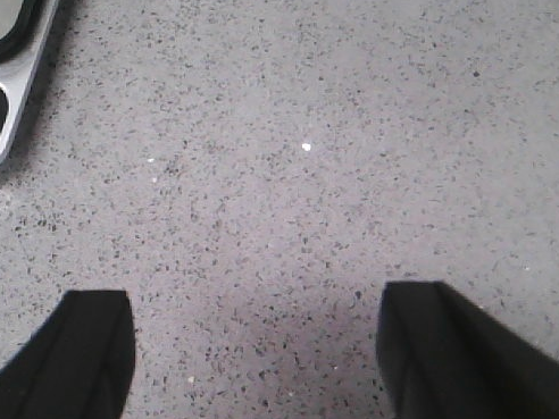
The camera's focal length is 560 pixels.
Distance of point (116, 384) from the lens?
[A] 0.18 metres
[B] 0.11 metres
[B]
Distance of point (90, 35) from the lens?
[A] 0.29 metres
[B] 0.14 metres
[A]
Distance of point (314, 343) from the lens?
[A] 0.37 metres
[B] 0.56 metres
[C] 0.25 metres
[C]
Distance of point (547, 223) from the lens?
[A] 0.44 metres
[B] 0.28 metres
[B]
Distance of point (405, 409) from the lens?
[A] 0.05 metres
[B] 0.19 metres
[C] 0.10 metres
[D] 0.03 metres
[C]
